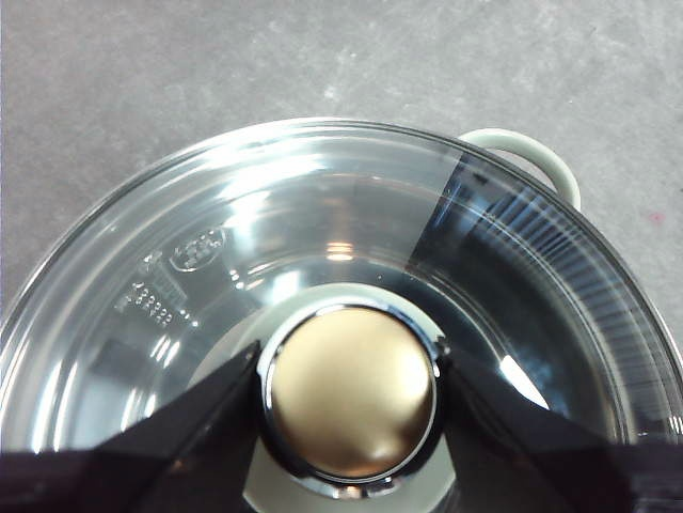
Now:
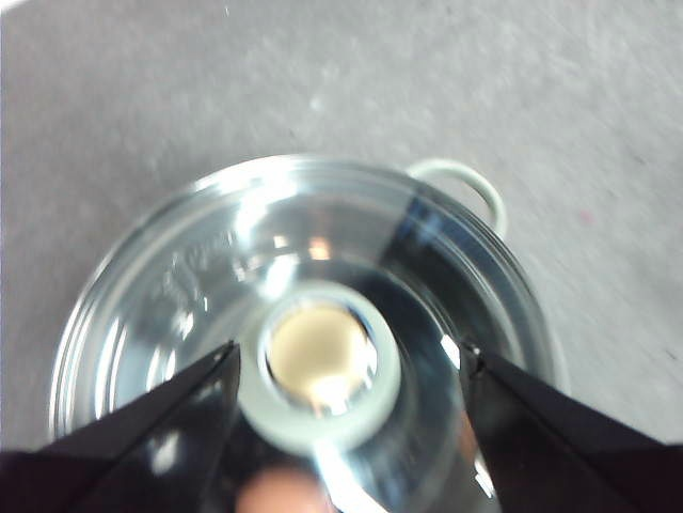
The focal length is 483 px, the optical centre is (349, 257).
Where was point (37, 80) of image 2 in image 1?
[15, 73]
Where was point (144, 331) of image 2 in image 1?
[110, 357]
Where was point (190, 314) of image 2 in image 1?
[173, 336]
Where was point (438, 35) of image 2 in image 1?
[467, 17]
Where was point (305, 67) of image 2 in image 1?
[318, 53]
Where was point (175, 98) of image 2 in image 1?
[169, 89]
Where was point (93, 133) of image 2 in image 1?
[74, 128]
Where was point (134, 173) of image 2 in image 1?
[120, 173]
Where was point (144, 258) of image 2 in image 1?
[106, 258]
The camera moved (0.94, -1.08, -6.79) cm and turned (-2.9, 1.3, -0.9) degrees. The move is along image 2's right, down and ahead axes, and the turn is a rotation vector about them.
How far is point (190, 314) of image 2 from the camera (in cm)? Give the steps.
Same point in image 1: (173, 336)
Lens distortion: small
Without the rotation = (173, 336) rotated by (2.9, -1.3, 0.9) degrees = (161, 309)
Shift in x = 161 - 190 = -29 px
Pixels from centre = 161 - 349 = -188 px
Depth = (focal length · move right - pixels from centre · move ahead) / shift = (483 · 0.94 - (-188) · (-6.79)) / (-29) = (454.02 - 1276.52) / (-29) = -822.5 / (-29) = 28.4 cm
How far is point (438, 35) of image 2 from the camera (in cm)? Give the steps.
Same point in image 1: (467, 17)
Lens distortion: small
Without the rotation = (467, 17) rotated by (2.9, -1.3, 0.9) degrees = (462, -11)
Shift in y = -11 - 35 = -46 px
Pixels from centre = -11 - 257 = -268 px
Depth = (focal length · move down - pixels from centre · move ahead) / shift = (483 · (-1.08) - (-268) · (-6.79)) / (-46) = (-521.64 - 1819.72) / (-46) = -2341.36 / (-46) = 50.9 cm
